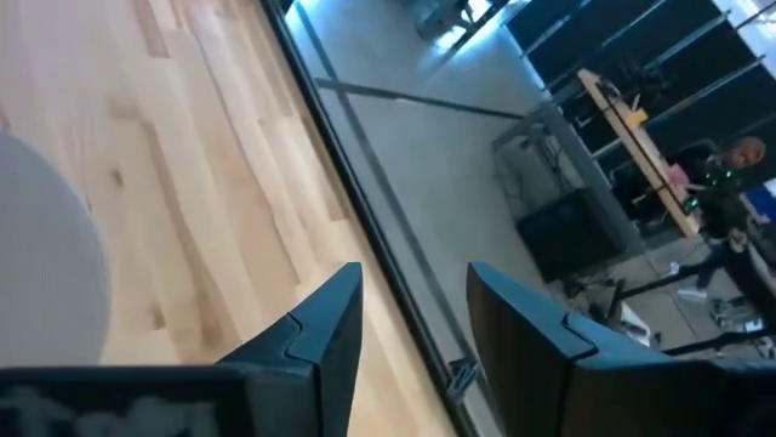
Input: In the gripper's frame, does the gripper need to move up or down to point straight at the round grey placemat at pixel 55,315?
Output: down
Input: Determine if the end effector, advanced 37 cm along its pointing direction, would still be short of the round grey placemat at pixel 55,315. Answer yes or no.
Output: no
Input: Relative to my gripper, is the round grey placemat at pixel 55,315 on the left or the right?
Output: left
